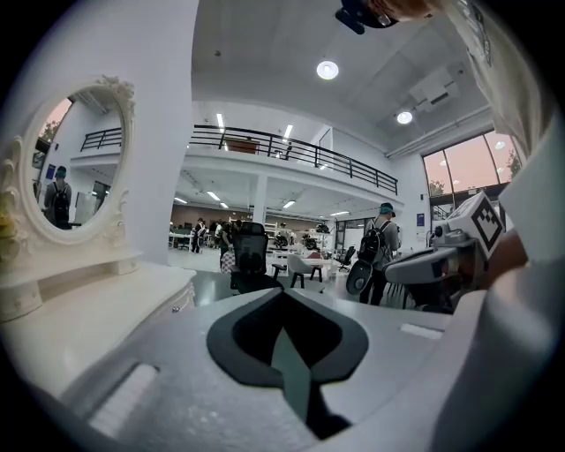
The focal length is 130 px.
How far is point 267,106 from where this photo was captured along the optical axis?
131.18 inches

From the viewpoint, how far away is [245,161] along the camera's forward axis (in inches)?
116.07

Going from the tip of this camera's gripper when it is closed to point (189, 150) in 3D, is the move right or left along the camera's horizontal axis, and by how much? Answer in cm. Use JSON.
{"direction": "left", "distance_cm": 222.7}

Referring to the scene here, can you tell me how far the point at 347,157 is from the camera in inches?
150.82

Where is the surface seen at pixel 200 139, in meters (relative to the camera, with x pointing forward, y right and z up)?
(2.936, -2.181, 2.285)

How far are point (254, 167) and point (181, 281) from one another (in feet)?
9.797

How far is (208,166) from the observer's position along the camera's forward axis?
9.120 ft

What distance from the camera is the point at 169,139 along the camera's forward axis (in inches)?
30.63

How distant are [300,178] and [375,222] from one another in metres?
2.175

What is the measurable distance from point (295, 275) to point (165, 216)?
1477 millimetres

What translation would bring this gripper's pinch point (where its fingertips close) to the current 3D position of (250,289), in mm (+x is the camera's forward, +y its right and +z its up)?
(1148, -325, -619)

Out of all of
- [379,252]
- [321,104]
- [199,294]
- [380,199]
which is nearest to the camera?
[379,252]

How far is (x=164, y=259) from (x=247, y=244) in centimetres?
98.7

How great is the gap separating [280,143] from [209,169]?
201.3 centimetres

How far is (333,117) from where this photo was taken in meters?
3.692

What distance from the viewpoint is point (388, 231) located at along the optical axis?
4.600 ft

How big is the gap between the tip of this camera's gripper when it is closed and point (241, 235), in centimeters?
168.9

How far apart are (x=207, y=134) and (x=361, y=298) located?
497.2 cm

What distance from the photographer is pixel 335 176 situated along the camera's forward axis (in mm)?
3482

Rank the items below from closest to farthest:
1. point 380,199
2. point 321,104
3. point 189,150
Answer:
1. point 189,150
2. point 321,104
3. point 380,199

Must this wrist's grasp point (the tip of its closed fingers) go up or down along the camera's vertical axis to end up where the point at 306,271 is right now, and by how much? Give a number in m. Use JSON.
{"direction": "down", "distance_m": 0.636}

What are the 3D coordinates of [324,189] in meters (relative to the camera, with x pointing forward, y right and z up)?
(3.575, 1.203, 0.950)

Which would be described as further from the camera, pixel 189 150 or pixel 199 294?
pixel 189 150

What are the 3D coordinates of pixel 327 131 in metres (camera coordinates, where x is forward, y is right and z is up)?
(4.212, 1.680, 3.367)

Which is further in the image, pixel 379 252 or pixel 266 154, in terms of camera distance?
pixel 266 154

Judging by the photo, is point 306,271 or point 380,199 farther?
point 380,199

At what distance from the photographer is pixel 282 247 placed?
3.255 m
